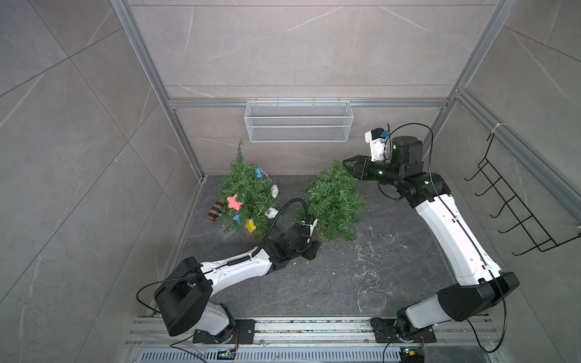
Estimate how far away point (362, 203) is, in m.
0.818
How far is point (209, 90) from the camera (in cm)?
91.3
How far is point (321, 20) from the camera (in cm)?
72.9
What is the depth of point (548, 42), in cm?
60.1
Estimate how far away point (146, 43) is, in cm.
77.8
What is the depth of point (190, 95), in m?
0.922
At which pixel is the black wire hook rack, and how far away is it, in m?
(544, 242), 0.596 m
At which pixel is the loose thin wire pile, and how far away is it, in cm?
(369, 276), 87.3 cm
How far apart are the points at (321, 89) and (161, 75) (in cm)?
63.4
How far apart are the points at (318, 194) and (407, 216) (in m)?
0.563
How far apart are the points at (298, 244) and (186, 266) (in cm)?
30.4
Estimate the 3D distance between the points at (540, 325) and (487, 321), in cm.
18.8
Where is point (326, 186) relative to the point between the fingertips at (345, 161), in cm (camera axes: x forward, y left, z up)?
2.2, 5.8, -7.7
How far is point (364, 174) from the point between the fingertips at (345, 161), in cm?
10.7
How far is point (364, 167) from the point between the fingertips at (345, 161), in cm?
10.7
